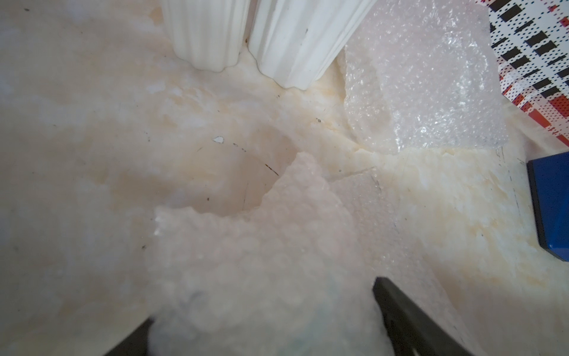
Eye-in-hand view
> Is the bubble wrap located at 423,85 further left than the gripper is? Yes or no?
No
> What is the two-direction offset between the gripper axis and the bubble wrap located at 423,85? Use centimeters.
right by 12.4, then up by 7.5
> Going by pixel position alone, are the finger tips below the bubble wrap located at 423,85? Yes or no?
Yes
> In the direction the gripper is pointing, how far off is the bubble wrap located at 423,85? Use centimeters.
13.4
